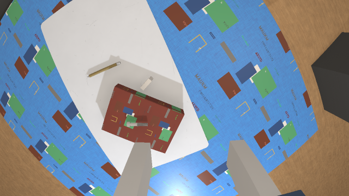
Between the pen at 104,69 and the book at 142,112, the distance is 13.9 centimetres.
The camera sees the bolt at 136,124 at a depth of 40.3 centimetres.
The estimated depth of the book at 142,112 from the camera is 40.6 centimetres.
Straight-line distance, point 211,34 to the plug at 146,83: 19.5 centimetres.
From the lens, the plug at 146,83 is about 41.4 centimetres away.
